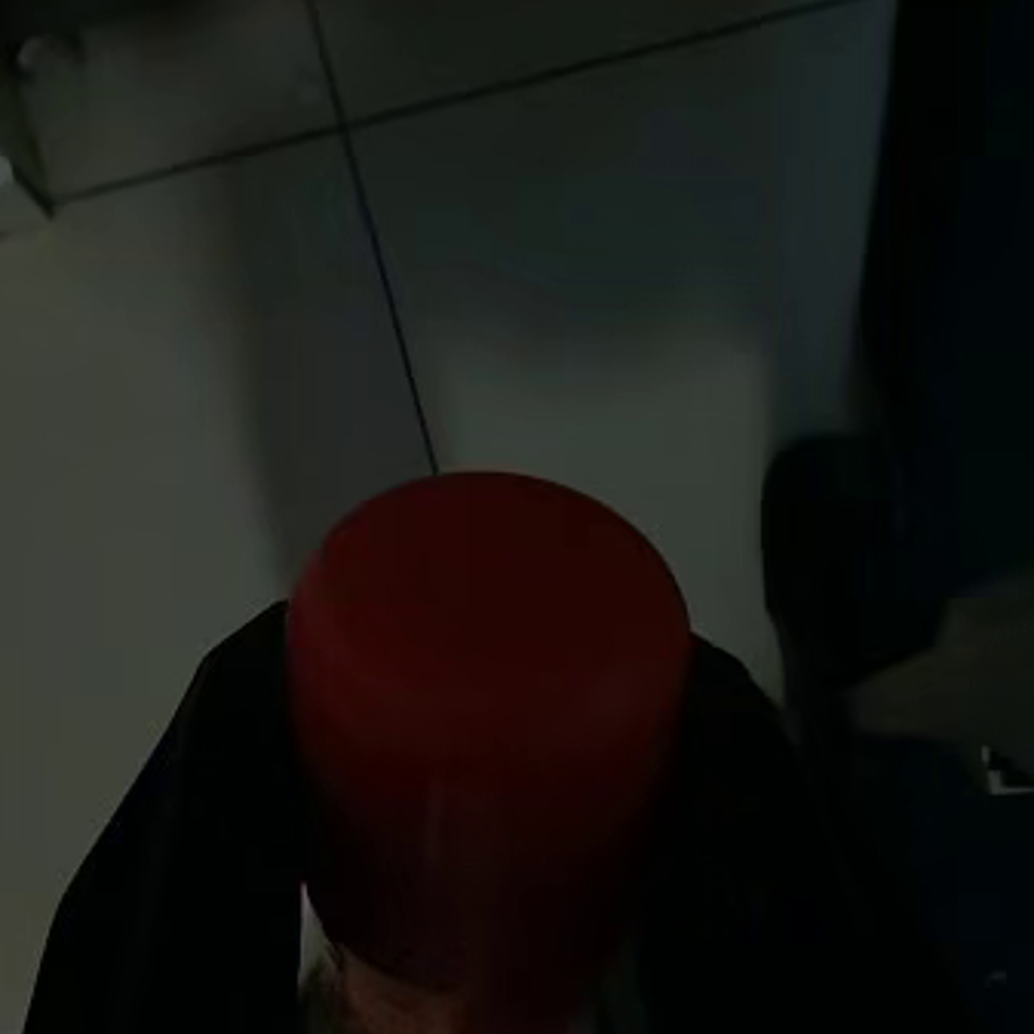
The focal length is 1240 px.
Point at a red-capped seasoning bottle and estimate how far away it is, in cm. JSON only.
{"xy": [486, 630], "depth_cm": 7.3}
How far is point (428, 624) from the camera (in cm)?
7.3
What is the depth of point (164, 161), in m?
0.659
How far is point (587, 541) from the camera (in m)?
0.079
